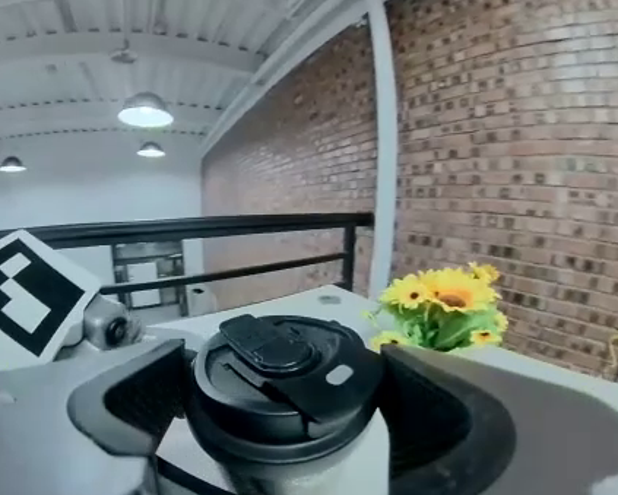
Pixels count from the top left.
- how far away is the spot at (252, 82) from the camera in this shot
Measure in metres. Just the number.
= 1.97
- Find the depth of the spot at (462, 72). Measure in metres. Just the number.
= 0.72
- Which sits closer to the camera, the spot at (88, 145) or the spot at (403, 98), in this frame?
= spot at (403, 98)
- Would the spot at (189, 143) be more than 9.4 m from the camera in this shot? Return a boolean.
= false
